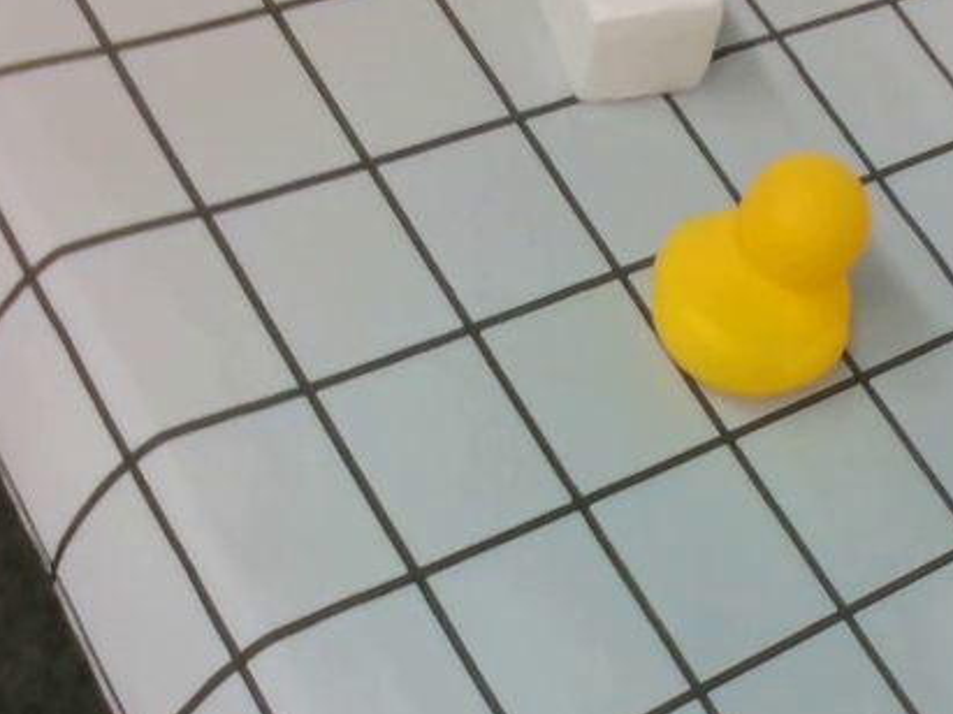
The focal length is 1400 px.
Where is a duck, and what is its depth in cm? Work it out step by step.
Location: (761, 277)
Opposite edges: (733, 396), (779, 159)
Size in pixels = sqrt((779 - 733)**2 + (396 - 159)**2) = 241 px
True size ~ 5.3 cm
Distance = focal length * true size / size in pixels = 1400 * 5.3 / 241 = 30.8 cm
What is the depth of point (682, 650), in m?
0.298
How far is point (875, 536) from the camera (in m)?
0.323
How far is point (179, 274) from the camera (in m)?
0.305
